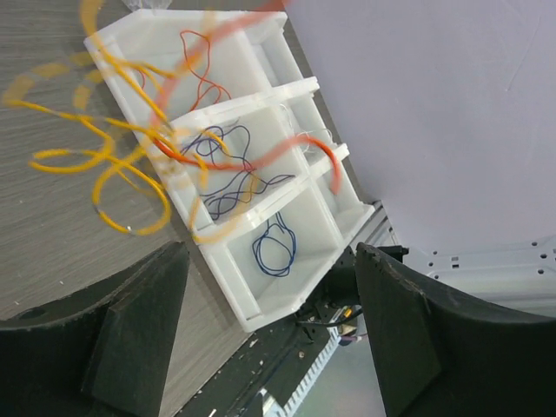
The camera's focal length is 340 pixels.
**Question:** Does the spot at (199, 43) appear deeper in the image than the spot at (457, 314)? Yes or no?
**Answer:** Yes

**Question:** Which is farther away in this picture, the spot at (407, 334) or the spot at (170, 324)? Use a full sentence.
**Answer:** Between the spot at (407, 334) and the spot at (170, 324), the one lying at greater depth is the spot at (170, 324).

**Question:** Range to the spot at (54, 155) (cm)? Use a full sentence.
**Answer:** In this image, the depth of the spot at (54, 155) is roughly 32.1 cm.

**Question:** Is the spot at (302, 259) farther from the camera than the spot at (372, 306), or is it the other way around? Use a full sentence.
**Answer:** Of the spot at (302, 259) and the spot at (372, 306), the more remote from the camera is the spot at (302, 259).

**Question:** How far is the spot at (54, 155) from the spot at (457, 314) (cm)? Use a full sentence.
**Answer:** As the crow flies, the spot at (54, 155) to the spot at (457, 314) is 36.1 cm.

